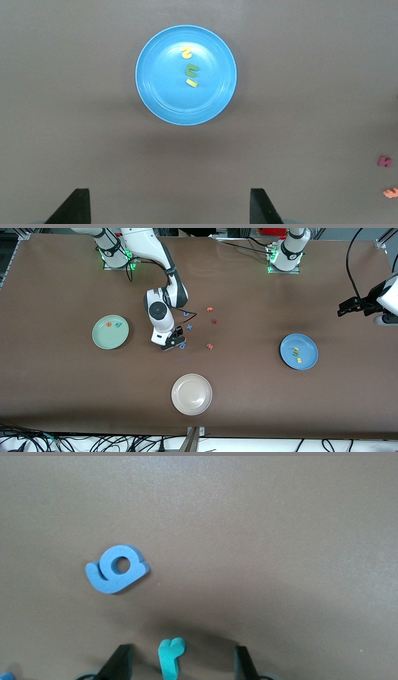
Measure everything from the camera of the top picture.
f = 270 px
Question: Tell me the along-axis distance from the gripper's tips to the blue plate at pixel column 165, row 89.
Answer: ~390mm

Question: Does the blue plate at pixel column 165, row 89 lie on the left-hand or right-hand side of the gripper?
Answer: left

